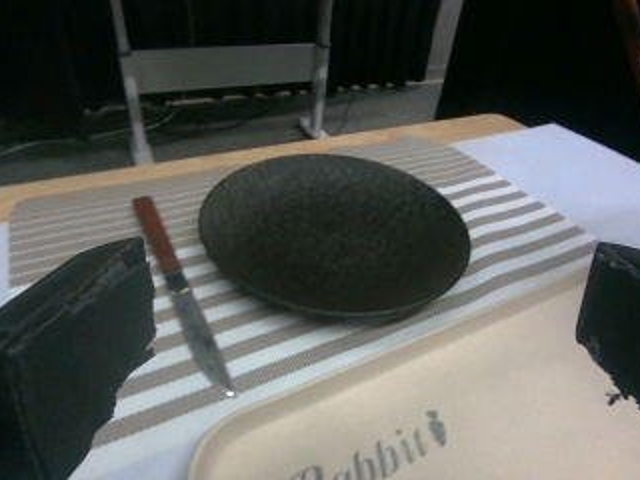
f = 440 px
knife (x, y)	(179, 293)
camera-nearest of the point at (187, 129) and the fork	not in frame
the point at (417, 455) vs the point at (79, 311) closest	the point at (79, 311)
